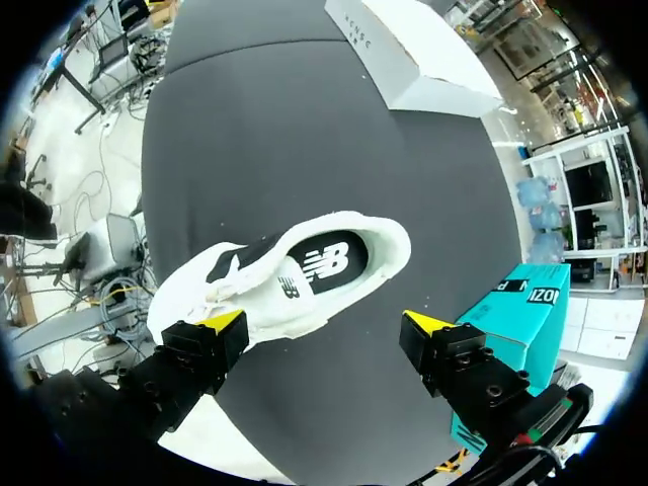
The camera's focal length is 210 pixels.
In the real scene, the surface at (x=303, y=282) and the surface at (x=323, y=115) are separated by 0.238m, point to point.
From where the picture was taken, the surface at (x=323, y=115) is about 0.276m away.
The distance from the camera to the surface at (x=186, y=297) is 0.171m.
